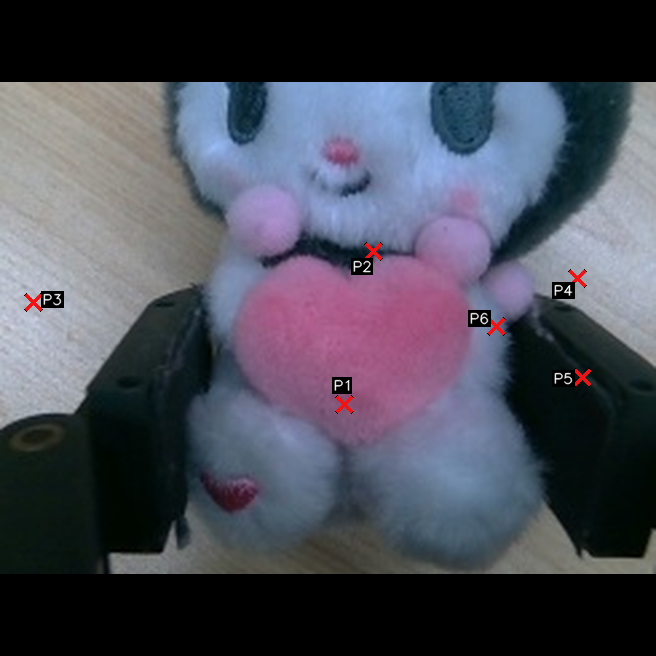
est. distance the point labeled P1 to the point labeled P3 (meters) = 0.085
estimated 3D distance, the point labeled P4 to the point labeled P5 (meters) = 0.056
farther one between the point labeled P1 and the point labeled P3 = point labeled P3
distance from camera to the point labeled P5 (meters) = 0.077
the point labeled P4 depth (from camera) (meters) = 0.127
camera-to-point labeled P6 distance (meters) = 0.077
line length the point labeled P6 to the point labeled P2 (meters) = 0.020
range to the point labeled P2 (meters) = 0.082
